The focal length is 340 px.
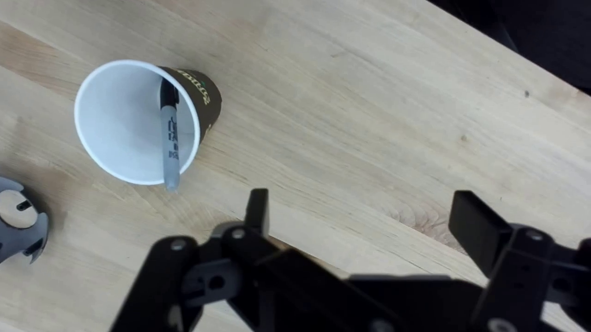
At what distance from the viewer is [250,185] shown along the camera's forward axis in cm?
36.4

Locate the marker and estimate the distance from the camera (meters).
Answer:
(170, 139), 0.255 meters

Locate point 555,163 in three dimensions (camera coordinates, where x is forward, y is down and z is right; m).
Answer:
(0.335, -0.004, 0.255)

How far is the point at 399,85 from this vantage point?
1.050 feet

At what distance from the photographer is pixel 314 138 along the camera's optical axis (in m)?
0.342

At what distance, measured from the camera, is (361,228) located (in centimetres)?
37.3

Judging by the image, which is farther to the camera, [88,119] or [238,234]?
[88,119]

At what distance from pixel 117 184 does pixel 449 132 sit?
1.159 ft

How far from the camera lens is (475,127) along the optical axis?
1.077 ft

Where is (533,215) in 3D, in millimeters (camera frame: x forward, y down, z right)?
(355, 50, 247)

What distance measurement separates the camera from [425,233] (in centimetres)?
37.0

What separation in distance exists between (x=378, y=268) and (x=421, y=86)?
8.10 inches

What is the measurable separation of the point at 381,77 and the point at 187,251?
0.873 ft

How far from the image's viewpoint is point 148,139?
0.297m

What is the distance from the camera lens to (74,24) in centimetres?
32.1

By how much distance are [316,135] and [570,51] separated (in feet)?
2.577

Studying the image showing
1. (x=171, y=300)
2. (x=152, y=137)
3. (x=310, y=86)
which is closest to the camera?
(x=171, y=300)

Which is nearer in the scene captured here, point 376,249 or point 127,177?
point 127,177
